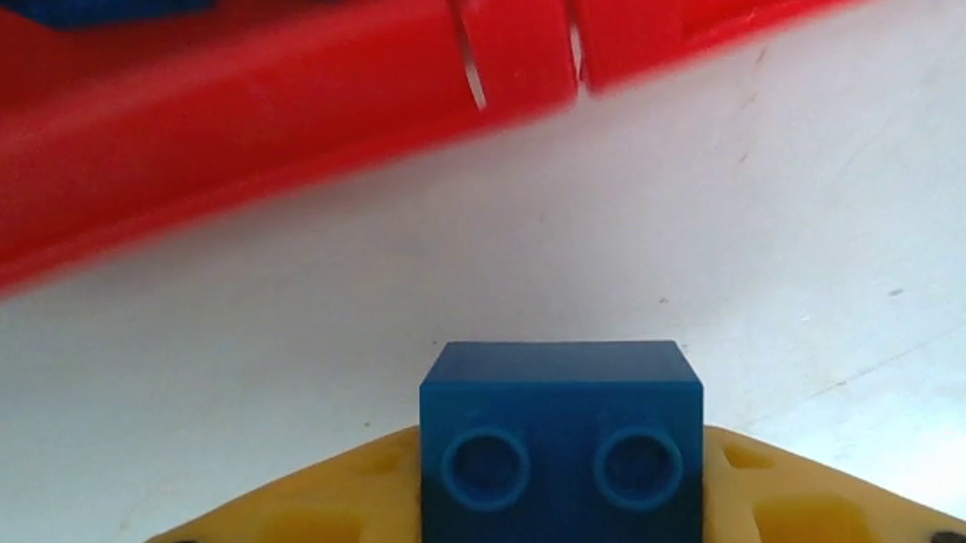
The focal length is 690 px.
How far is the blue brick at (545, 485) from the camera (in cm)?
7.4
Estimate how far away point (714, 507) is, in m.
0.069
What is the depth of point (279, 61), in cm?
9.5
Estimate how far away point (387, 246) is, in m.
0.140
